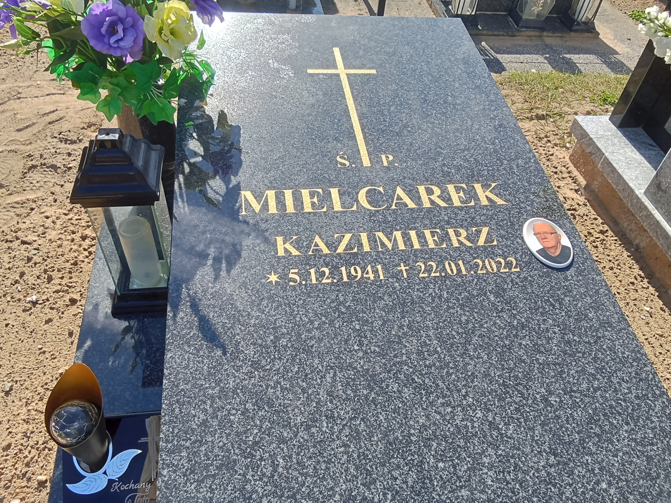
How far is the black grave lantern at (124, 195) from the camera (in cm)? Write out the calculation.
Endpoints: (112, 128), (130, 314)
Physical size ≈ 32.6 cm
Size in pixels = √((130 - 112)² + (314 - 128)²) = 187 px
Focal length ≈ 520 px
Depth = focal length × physical size / size in pixels = 520 × 32.6 / 187 = 90.7 cm
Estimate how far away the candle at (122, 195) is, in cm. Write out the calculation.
Endpoints: (113, 128), (129, 314)
Physical size ≈ 32.6 cm
Size in pixels = √((129 - 113)² + (314 - 128)²) = 187 px
Depth = focal length × physical size / size in pixels = 520 × 32.6 / 187 = 90.7 cm
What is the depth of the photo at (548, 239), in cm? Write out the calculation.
Endpoints: (530, 218), (566, 266)
Physical size ≈ 11.6 cm
Size in pixels = √((566 - 530)² + (266 - 218)²) = 60 px
Depth = focal length × physical size / size in pixels = 520 × 11.6 / 60 = 100.5 cm
